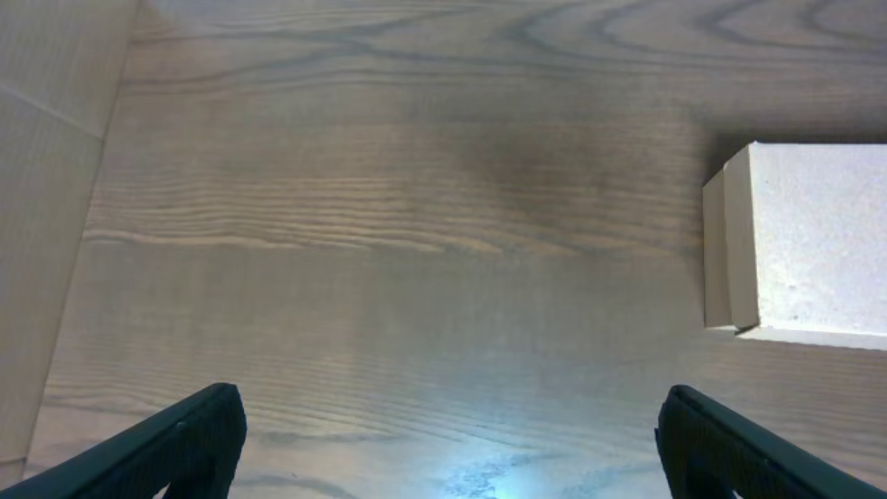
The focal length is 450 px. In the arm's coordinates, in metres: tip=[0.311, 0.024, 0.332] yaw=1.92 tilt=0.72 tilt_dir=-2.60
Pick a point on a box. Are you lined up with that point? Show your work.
Box: at (796, 194)
Going straight down, the gripper lands at: (504, 374)
Gap right in the picture ≈ 0.214 m
Gap up in the picture ≈ 0.127 m
Picture right, in the arm's axes = (cos(yaw), sin(yaw)) = (cos(1.92), sin(1.92)) = (-0.342, 0.940)
Picture up, in the arm's axes = (-sin(yaw), cos(yaw)) = (-0.940, -0.342)
Move = gap right × picture right + gap up × picture up = 0.214 × (-0.342, 0.940) + 0.127 × (-0.940, -0.342) = (-0.193, 0.158) m
Target = tip + move = (0.311, 0.024) + (-0.193, 0.158) = (0.118, 0.182) m
Distance to move = √((-0.193)² + 0.158²) = 0.249 m
Lined up (within 0.02 m)? 0.249 ≥ 0.02, so no
